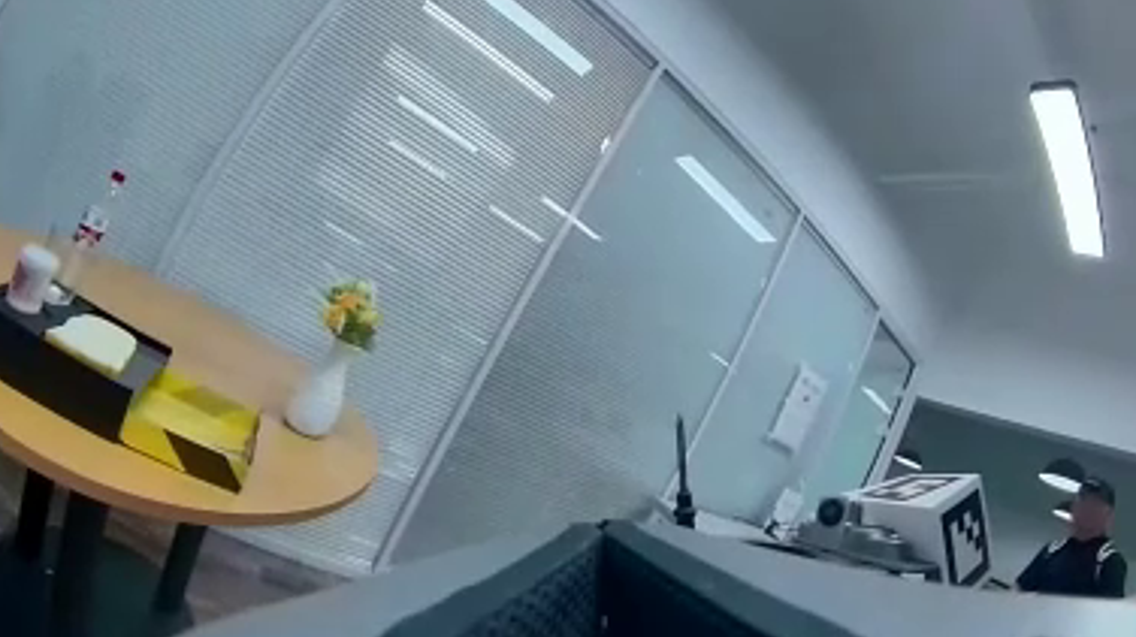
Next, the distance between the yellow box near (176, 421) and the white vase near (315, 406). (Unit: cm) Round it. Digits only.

27

